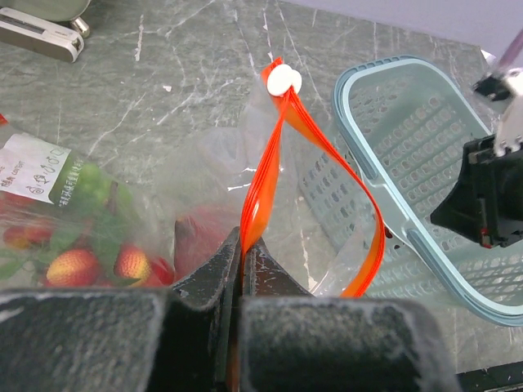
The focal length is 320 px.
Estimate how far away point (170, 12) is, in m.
0.54
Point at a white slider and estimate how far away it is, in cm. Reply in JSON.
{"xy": [283, 77], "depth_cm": 15.3}
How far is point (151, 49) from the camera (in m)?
0.50
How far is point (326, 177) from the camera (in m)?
0.40
